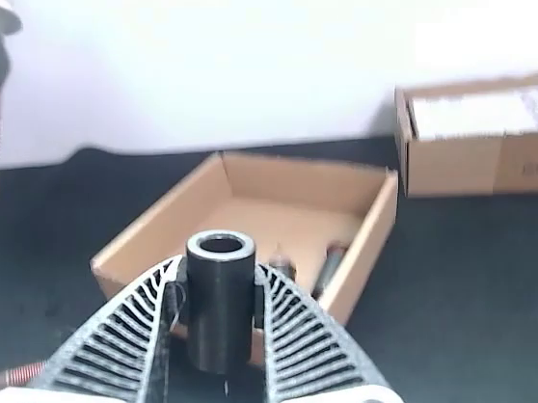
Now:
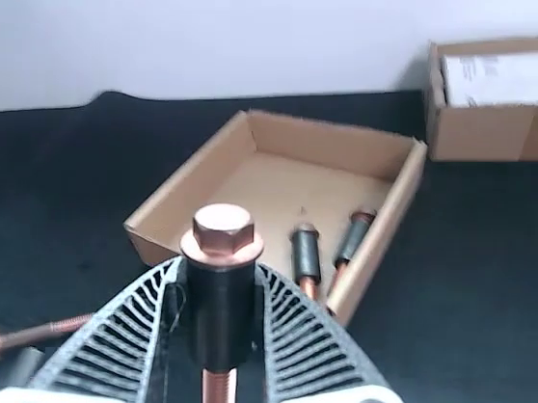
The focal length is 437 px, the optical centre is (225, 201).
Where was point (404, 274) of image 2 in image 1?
[385, 305]
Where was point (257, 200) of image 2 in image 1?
hidden
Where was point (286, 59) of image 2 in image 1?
[260, 109]
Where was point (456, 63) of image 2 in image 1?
[422, 103]
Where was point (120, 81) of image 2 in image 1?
[98, 135]
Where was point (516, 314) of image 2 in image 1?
[505, 340]
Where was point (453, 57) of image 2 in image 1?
[419, 98]
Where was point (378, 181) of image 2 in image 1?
[353, 216]
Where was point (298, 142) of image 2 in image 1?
[272, 181]
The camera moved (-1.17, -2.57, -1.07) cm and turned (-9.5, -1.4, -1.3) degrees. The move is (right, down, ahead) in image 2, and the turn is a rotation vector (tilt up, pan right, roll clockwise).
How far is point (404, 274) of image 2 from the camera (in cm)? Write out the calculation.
Match in image 1: (385, 305)
Lens distortion: small
With the camera's turn undone = (385, 305) rotated by (9.5, 1.4, 1.3) degrees = (391, 235)
Disparity in y = 235 - 274 = -39 px
Pixels from centre = 235 - 201 = 34 px
Depth = (focal length · move down - pixels from centre · move ahead) / disparity = (437 · (-2.57) - 34 · (-1.07)) / (-39) = (-1123.09 - (-36.38)) / (-39) = -1086.71 / (-39) = 27.9 cm
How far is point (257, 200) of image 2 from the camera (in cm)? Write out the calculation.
Match in image 1: hidden, so can't triangulate
Depth ≈ 35.7 cm
